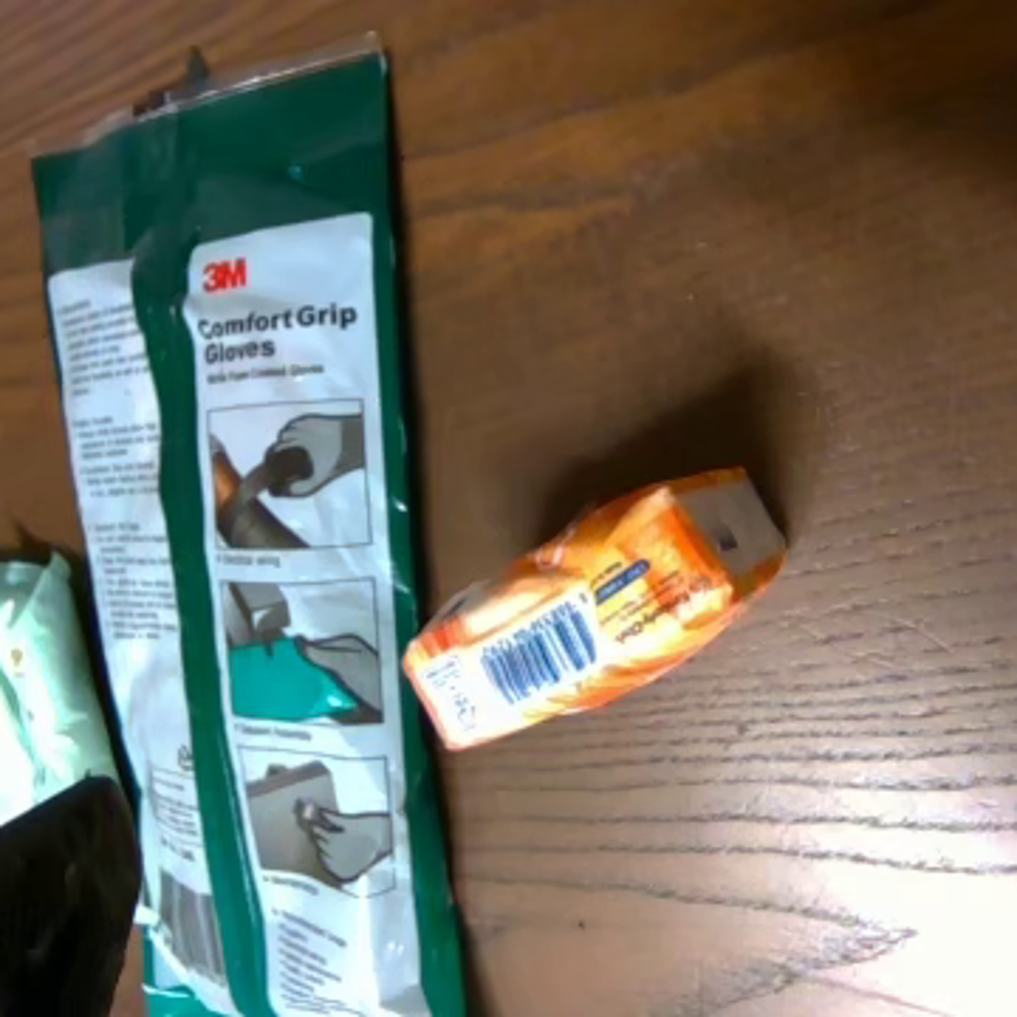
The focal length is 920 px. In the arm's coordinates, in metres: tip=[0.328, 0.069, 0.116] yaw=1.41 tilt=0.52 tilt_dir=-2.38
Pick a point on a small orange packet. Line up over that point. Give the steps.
Small orange packet: pixel (605, 605)
Where the gripper would land: (808, 596)
Error right in the image: about -0.028 m
Error up in the image: about 0.006 m
Image right, in the arm's axes = (cos(yaw), sin(yaw)) = (cos(1.41), sin(1.41)) = (0.160, 0.987)
Image up, in the arm's axes = (-sin(yaw), cos(yaw)) = (-0.987, 0.160)
Move = error right * image right + error up * image up = -0.028 * (0.160, 0.987) + 0.006 * (-0.987, 0.160) = (-0.010, -0.027) m
Target = tip + move = (0.328, 0.069) + (-0.010, -0.027) = (0.318, 0.042) m
Length of the move = sqrt((-0.010)^2 + (-0.027)^2) = 0.029 m
Lined up already (within 0.02 m)? 0.029 >= 0.02, so no
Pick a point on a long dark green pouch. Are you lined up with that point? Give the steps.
Long dark green pouch: pixel (218, 199)
Where the gripper would land: (808, 596)
Error right in the image: about -0.162 m
Error up in the image: about 0.098 m
Image right, in the arm's axes = (cos(yaw), sin(yaw)) = (cos(1.41), sin(1.41)) = (0.160, 0.987)
Image up, in the arm's axes = (-sin(yaw), cos(yaw)) = (-0.987, 0.160)
Move = error right * image right + error up * image up = -0.162 * (0.160, 0.987) + 0.098 * (-0.987, 0.160) = (-0.123, -0.144) m
Target = tip + move = (0.328, 0.069) + (-0.123, -0.144) = (0.205, -0.075) m
Length of the move = sqrt((-0.123)^2 + (-0.144)^2) = 0.189 m
Lined up (within 0.02 m)? 0.189 >= 0.02, so no
